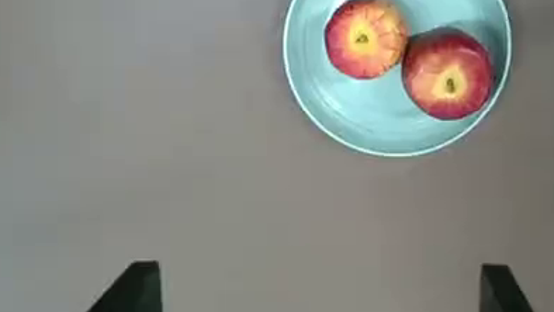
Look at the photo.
**Is the plate near (329, 111) beyond where the jaws end up after a 20 cm advance along their pointing direction?**
Yes

**Determine whether the gripper is lined up with the plate near (329, 111) to a tolerance of 4 cm.**
Yes

